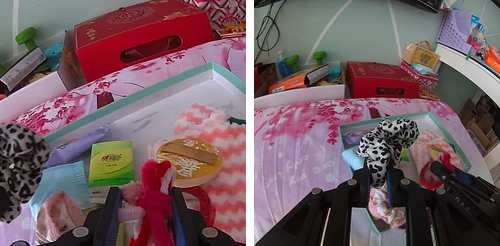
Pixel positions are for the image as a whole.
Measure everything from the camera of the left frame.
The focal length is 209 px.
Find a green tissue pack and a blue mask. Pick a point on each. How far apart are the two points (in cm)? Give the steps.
Green tissue pack: pixel (110, 161), depth: about 22.0 cm
Blue mask: pixel (68, 180), depth: about 20.9 cm
Gap across the image: about 4.9 cm
Depth gap = 22.0 - 20.9 = 1.1 cm
Total distance = sqrt(gap across the image^2 + depth gap^2) = sqrt(4.9^2 + 1.1^2) = 5.0 cm
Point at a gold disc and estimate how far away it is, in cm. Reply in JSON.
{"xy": [189, 160], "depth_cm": 15.3}
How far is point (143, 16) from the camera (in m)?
0.482
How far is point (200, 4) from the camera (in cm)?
46.6
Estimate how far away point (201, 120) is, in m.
0.216
